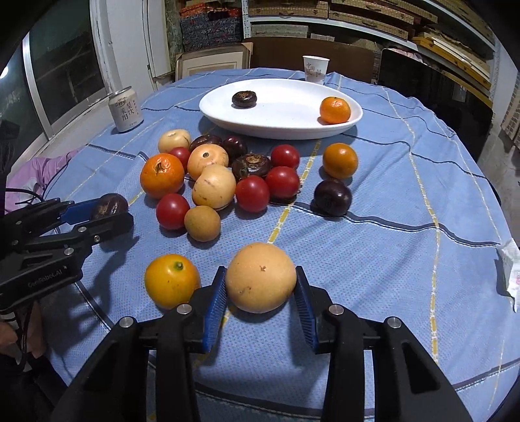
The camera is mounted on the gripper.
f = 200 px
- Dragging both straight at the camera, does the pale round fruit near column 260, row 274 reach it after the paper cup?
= no
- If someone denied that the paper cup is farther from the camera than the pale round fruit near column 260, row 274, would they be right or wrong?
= wrong
